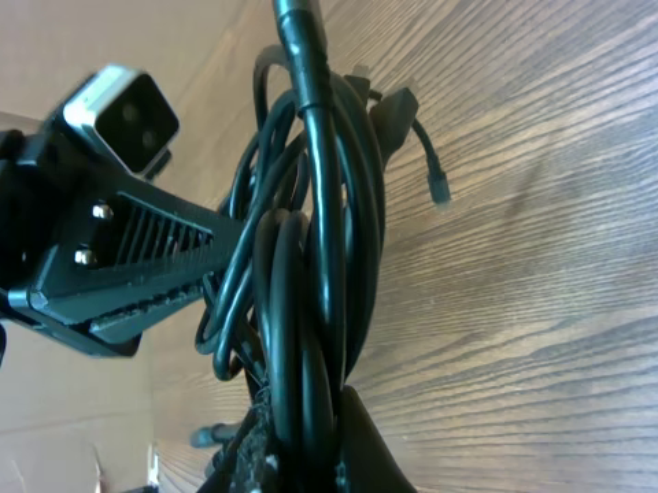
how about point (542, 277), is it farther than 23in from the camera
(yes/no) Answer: No.
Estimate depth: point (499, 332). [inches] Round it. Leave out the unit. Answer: 13
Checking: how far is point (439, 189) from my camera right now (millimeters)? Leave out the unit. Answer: 375
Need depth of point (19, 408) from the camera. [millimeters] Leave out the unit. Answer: 817
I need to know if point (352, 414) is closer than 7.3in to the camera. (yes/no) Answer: Yes.
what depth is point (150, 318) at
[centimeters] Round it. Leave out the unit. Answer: 19
